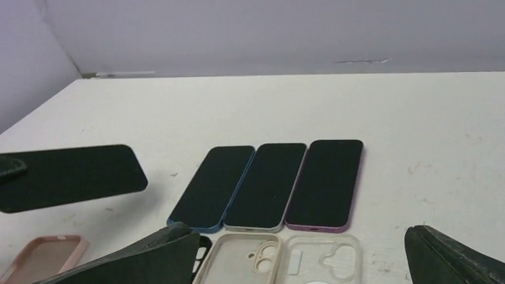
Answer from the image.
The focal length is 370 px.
Question: lateral offset of the pink case seen at column 51, row 253 from the gripper fingers?
Answer: Left: 0.30 meters

Question: Please report the left/right offset of the thin black phone seen at column 323, row 196 from the gripper.
Answer: Right: 0.02 meters

Question: Moving forward 0.3 meters along where it's aimed, does the hand stay short of the thin black phone seen at column 323, row 196?
Answer: No

Question: 0.3 meters forward along the gripper axis — would that still leave it short of the pink case seen at column 51, row 253?
Answer: No

